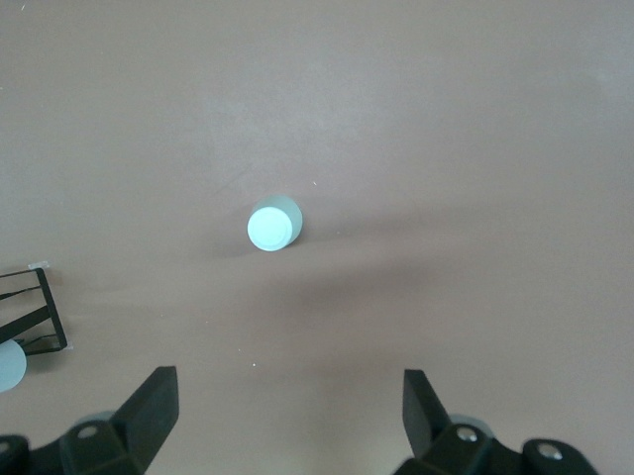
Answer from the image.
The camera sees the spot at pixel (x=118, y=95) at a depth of 53 cm.
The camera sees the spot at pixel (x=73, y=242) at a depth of 57 cm.
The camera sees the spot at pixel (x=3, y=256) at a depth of 57 cm.
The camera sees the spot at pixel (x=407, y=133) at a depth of 54 cm.
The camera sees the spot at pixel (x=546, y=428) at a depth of 63 cm.
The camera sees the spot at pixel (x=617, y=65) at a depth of 52 cm.
